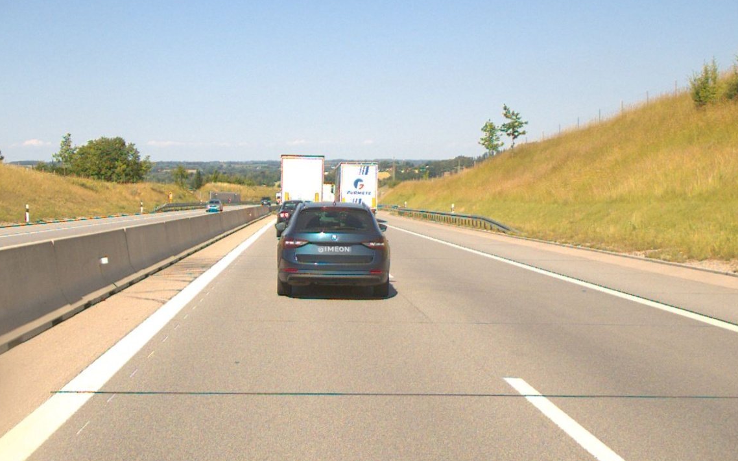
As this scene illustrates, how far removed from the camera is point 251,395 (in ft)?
26.5

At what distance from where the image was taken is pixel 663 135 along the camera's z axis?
52.7 metres

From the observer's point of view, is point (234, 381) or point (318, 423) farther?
point (234, 381)

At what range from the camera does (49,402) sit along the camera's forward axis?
7.73 meters

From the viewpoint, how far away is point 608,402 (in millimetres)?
8037

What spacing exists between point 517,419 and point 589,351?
11.9 ft

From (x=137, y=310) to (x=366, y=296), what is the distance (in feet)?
12.7

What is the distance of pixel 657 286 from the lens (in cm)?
1958

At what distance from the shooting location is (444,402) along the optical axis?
315 inches

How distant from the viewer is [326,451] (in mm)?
6396

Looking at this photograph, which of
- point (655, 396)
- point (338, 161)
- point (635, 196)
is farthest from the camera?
point (338, 161)

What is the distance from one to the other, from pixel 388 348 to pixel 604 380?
255cm

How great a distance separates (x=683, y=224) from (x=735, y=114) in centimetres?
1241

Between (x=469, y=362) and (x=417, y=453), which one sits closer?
(x=417, y=453)

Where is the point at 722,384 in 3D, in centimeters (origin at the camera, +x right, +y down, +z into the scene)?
(298, 124, 901)

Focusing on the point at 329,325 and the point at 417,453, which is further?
the point at 329,325

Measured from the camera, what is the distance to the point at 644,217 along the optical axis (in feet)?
122

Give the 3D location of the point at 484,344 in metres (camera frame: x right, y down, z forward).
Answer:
(1.22, 1.15, 11.20)

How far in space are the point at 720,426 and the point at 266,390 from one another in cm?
340

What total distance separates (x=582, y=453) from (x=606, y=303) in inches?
390

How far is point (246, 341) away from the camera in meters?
11.2

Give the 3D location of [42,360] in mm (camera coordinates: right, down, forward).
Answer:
(-3126, 1189, 9945)

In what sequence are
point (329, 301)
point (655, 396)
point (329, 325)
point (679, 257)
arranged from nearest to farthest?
1. point (655, 396)
2. point (329, 325)
3. point (329, 301)
4. point (679, 257)
